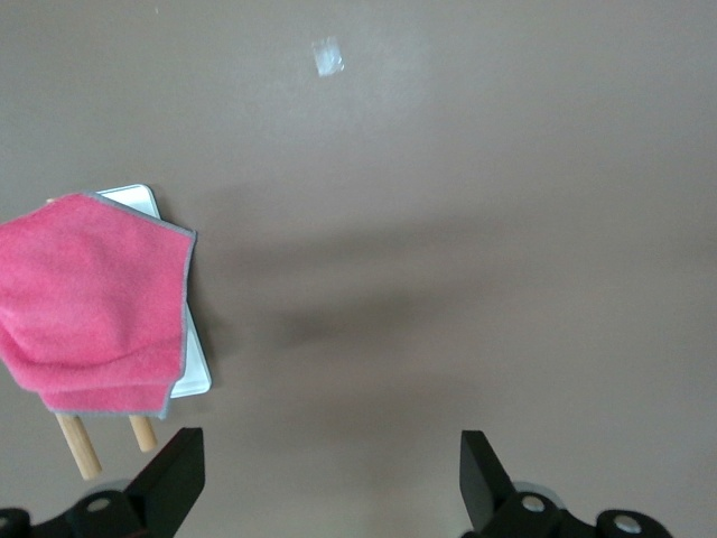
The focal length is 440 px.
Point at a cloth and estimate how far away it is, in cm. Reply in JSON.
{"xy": [93, 269], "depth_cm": 35.6}
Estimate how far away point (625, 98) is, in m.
0.421
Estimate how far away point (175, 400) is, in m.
0.505
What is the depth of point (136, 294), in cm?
39.6
